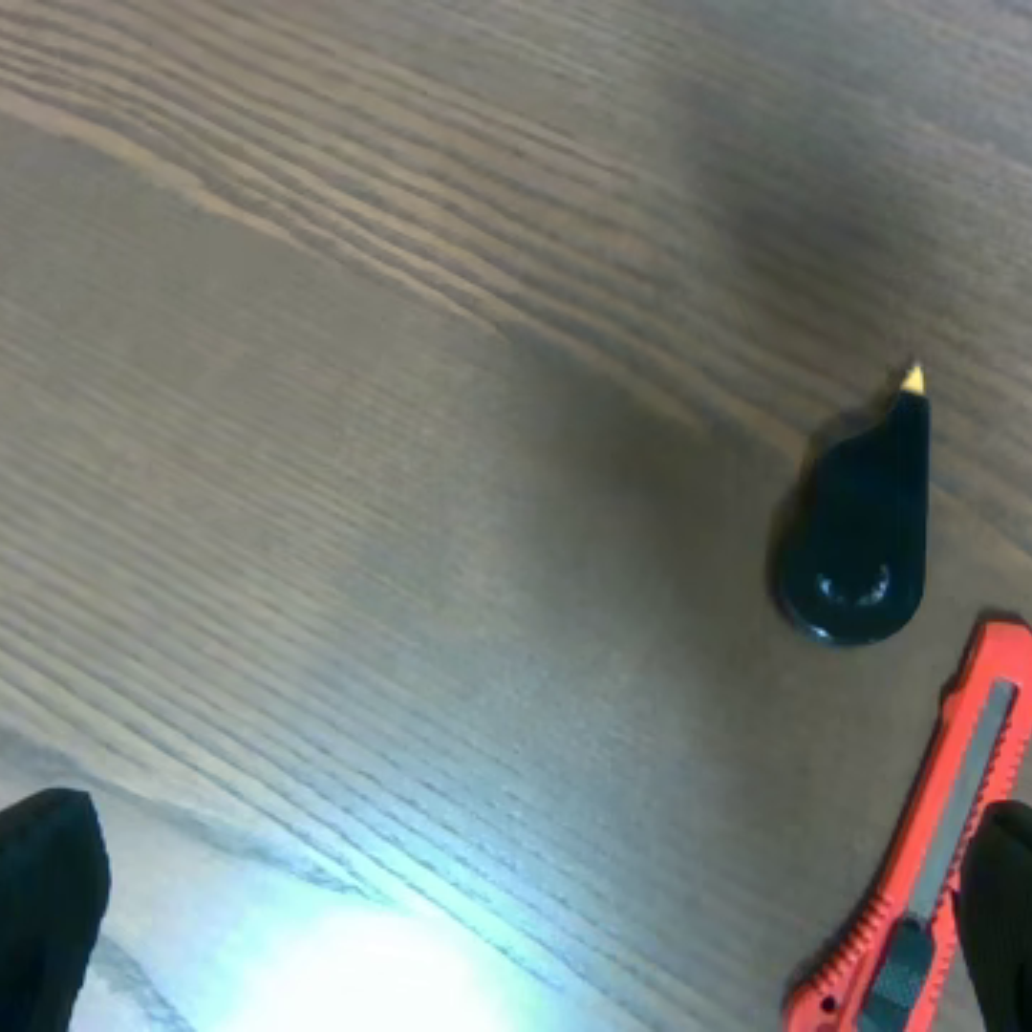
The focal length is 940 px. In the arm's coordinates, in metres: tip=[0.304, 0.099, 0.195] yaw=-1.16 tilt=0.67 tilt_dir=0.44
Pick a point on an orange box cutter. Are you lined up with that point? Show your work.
Orange box cutter: pixel (872, 990)
Spot straight below the gripper: (531, 763)
Offset right in the picture ≈ 0.102 m
Offset up in the picture ≈ -0.063 m
Picture right, in the arm's axes = (cos(yaw), sin(yaw)) = (cos(-1.16), sin(-1.16)) = (0.399, -0.917)
Picture up, in the arm's axes = (-sin(yaw), cos(yaw)) = (0.917, 0.399)
Move = offset right × picture right + offset up × picture up = 0.102 × (0.399, -0.917) + (-0.063) × (0.917, 0.399) = (-0.017, -0.119) m
New position = tip + move = (0.304, 0.099) + (-0.017, -0.119) = (0.287, -0.020) m
Distance to move = √((-0.017)² + (-0.119)²) = 0.120 m
Lined up (within 0.02 m)? 0.120 ≥ 0.02, so no
